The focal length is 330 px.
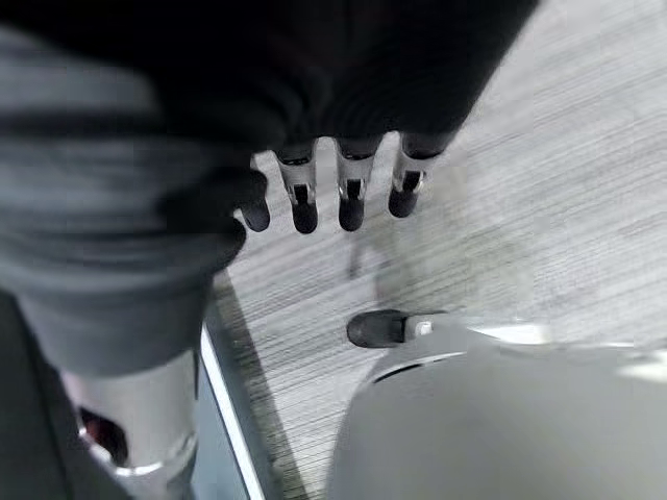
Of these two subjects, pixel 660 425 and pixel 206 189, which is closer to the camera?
pixel 206 189

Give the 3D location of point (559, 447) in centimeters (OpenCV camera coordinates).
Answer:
(8.0, 6.0, 10.9)

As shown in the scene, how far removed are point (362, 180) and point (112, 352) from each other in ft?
0.459

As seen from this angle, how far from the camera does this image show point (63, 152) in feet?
0.142

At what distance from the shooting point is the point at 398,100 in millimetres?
71

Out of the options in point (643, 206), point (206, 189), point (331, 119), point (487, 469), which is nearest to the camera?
point (206, 189)

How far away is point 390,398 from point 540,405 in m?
0.061

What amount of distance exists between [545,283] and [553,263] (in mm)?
37

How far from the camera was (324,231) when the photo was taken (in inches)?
22.54

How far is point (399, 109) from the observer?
0.075 meters

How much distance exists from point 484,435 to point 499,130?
1.947 ft

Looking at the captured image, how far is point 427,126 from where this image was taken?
8.5 cm

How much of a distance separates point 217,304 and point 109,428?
0.489m

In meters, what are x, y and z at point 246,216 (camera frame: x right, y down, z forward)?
(-0.048, -0.035, 0.225)

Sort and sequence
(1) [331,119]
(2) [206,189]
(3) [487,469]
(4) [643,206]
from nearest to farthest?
1. (2) [206,189]
2. (1) [331,119]
3. (3) [487,469]
4. (4) [643,206]

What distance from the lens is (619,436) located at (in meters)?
0.109

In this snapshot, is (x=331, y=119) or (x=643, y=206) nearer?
(x=331, y=119)

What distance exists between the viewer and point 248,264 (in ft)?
2.012

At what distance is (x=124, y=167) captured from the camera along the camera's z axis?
47mm

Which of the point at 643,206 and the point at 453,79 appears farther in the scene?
the point at 643,206

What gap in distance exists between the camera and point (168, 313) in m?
0.065

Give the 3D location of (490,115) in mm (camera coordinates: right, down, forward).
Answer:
(299, -262, 570)

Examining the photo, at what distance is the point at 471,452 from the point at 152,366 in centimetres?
10.8
